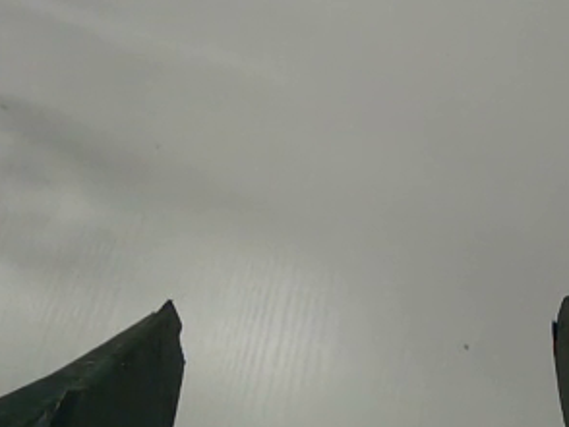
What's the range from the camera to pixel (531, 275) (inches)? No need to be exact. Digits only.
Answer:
18
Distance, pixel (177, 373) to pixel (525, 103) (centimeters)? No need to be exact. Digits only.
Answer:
38
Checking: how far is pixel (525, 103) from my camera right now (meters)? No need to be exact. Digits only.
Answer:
0.47
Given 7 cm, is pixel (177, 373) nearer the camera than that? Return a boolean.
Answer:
False
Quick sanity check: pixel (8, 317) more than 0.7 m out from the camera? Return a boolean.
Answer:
False
